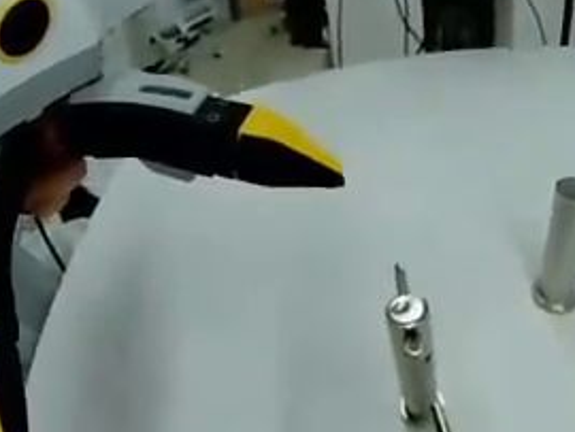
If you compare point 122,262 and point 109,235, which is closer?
point 122,262

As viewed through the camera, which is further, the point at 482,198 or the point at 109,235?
the point at 109,235

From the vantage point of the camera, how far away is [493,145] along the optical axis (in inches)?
12.11

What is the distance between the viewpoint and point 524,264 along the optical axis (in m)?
0.209

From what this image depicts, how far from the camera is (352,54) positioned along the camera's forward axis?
6.360ft

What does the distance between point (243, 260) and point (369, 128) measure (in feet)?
0.541

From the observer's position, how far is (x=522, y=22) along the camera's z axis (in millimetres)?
1683

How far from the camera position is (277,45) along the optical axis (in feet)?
11.597

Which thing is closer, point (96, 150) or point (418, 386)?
point (418, 386)

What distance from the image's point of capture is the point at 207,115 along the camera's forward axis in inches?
7.18

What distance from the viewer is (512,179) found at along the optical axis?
0.883ft

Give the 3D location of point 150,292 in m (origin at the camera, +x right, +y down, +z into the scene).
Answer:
(-0.091, 0.044, 0.281)

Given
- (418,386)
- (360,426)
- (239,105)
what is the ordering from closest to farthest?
(418,386) → (360,426) → (239,105)

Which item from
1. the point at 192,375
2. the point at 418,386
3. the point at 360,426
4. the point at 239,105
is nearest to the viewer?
the point at 418,386

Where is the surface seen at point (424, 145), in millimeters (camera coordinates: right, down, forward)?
(100, -55, 328)

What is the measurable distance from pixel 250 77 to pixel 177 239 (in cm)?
282.1

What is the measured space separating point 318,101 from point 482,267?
280mm

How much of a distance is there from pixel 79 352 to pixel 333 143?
24.2cm

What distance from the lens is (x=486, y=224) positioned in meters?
0.242

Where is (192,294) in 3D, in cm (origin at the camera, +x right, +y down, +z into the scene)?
(-5.8, 4.4, 26.6)

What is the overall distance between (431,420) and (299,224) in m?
0.157

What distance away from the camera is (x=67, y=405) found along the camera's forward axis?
0.230 m
